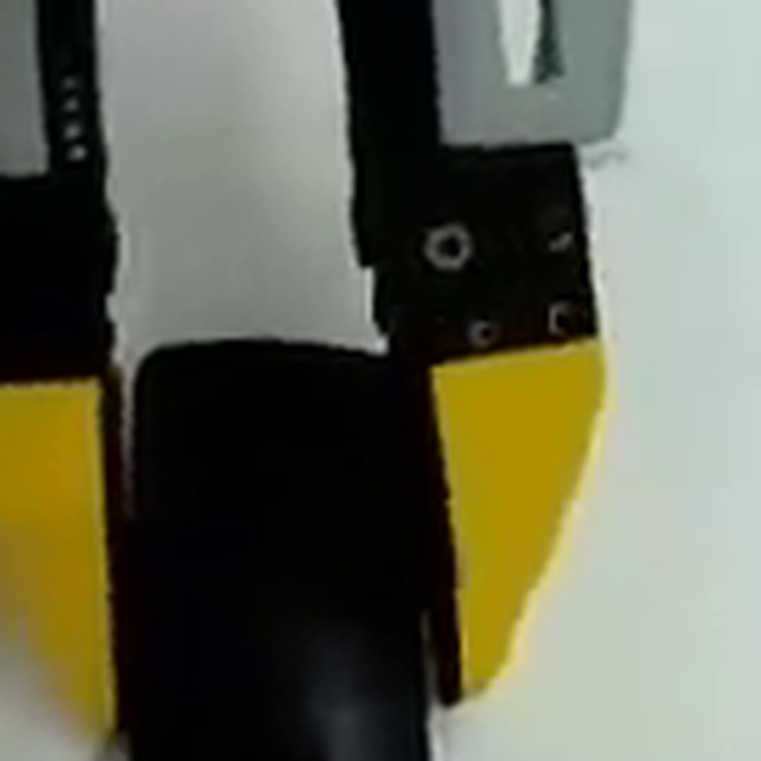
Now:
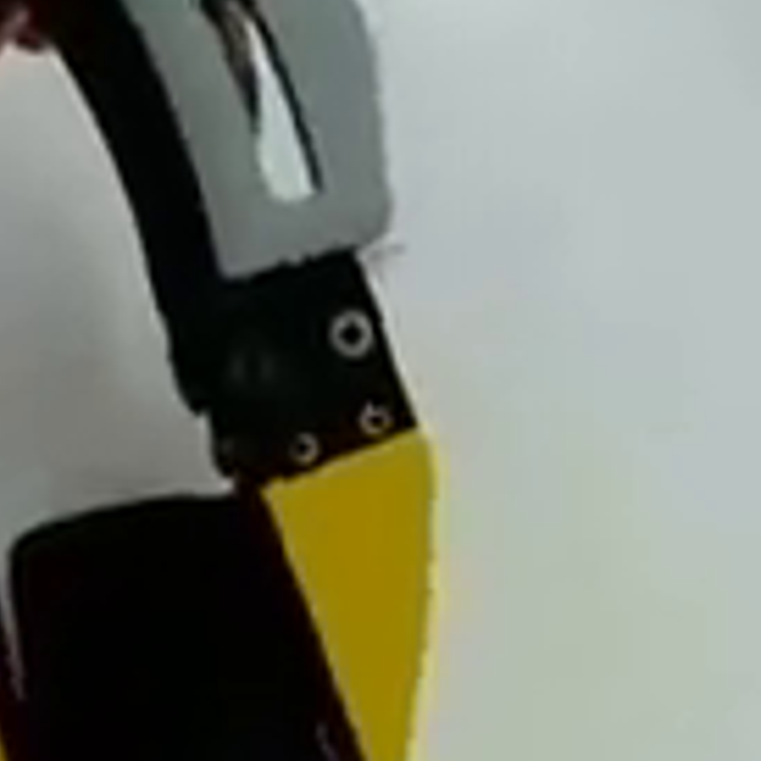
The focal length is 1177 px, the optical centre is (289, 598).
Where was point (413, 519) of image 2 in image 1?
[576, 426]
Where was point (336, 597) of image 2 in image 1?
[477, 487]
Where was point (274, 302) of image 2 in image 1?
[482, 180]
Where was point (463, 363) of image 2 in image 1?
[607, 275]
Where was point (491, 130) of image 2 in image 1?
[667, 51]
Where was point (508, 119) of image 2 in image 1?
[685, 44]
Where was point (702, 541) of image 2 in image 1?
out of view
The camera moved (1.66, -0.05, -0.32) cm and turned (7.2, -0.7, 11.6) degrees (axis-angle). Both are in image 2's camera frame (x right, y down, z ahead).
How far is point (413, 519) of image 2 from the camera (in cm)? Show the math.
Same point in image 1: (576, 426)
Lens distortion: small
Without the rotation = (576, 426) rotated by (-7.2, 0.7, -11.6) degrees = (562, 519)
Disparity in x = 562 - 413 = 149 px
Pixels from centre = 562 - 289 = 273 px
Depth = (focal length * move right - pixels from centre * move ahead) / disparity = (1177 * 1.66 - 273 * (-0.32)) / 149 = (1953.82 - (-87.36)) / 149 = 2041.18 / 149 = 13.7 cm
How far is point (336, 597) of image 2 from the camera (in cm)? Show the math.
Same point in image 1: (477, 487)
Lens distortion: small
Without the rotation = (477, 487) rotated by (-7.2, 0.7, -11.6) degrees = (479, 597)
Disparity in x = 479 - 336 = 143 px
Pixels from centre = 479 - 289 = 190 px
Depth = (focal length * move right - pixels from centre * move ahead) / disparity = (1177 * 1.66 - 190 * (-0.32)) / 143 = (1953.82 - (-60.8)) / 143 = 2014.62 / 143 = 14.1 cm
